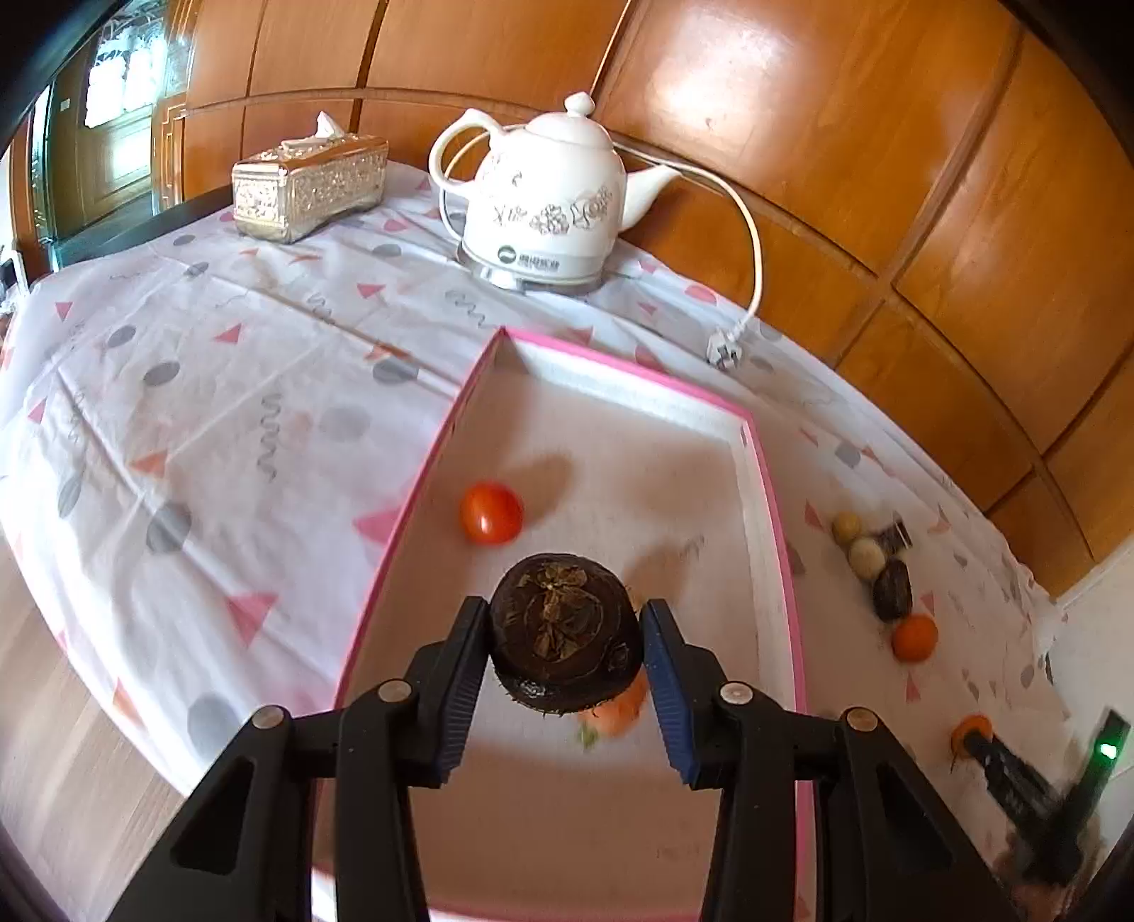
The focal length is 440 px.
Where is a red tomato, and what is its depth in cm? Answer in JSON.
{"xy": [490, 507], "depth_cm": 18.5}
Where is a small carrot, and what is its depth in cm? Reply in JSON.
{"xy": [616, 715], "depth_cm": 14.9}
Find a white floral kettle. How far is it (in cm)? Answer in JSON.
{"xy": [553, 196], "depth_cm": 30.1}
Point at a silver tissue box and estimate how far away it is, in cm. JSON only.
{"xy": [289, 190], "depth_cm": 29.4}
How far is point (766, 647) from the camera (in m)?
0.199
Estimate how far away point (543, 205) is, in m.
0.306
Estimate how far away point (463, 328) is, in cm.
30.7
